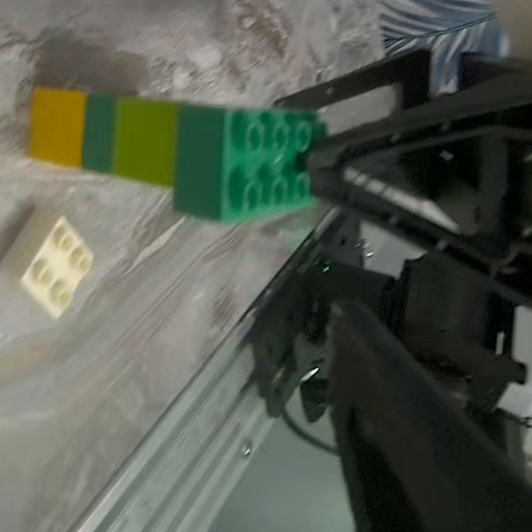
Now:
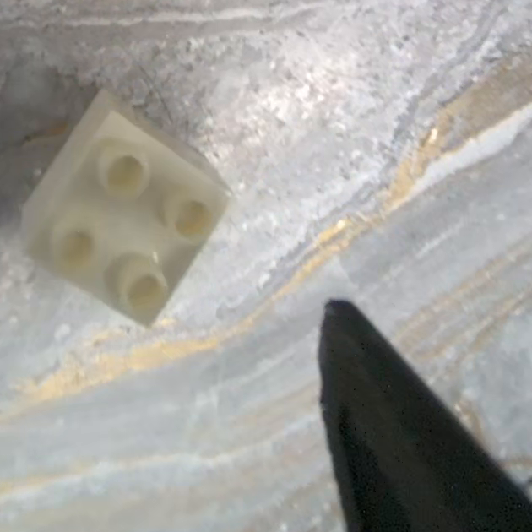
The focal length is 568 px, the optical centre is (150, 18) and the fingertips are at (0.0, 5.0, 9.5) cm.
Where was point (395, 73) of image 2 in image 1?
[134, 208]
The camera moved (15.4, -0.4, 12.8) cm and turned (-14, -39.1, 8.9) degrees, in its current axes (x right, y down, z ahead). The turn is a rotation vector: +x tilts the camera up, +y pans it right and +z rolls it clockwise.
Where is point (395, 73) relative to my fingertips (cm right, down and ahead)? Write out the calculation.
In image 1: (134, 208)
Lens distortion: small
With the camera's turn undone = (134, 208) rotated by (14, 39.1, -8.9) degrees = (602, 52)
Shift in x = 602 - 395 = 207 px
Pixels from centre = 602 - 150 = 452 px
Depth = (focal length * move right - pixels from centre * move ahead) / shift = (568 * 15.4 - 452 * 12.8) / 207 = (8747.2 - 5785.6) / 207 = 2961.6 / 207 = 14.3 cm
Right of the camera = (x - centre x) * depth / focal length = (395 - 150) * 14.3 / 568 = 6.2 cm
Down from the camera = (y - centre y) * depth / focal length = (73 - 18) * 14.3 / 568 = 1.4 cm
Offset = (right, down, depth) - fingertips = (6.2, 1.4, 14.3) - (0.0, 5.0, 9.5) = (6.2, -3.6, 4.8) cm
If I closed now, would that point be between the fingertips? no
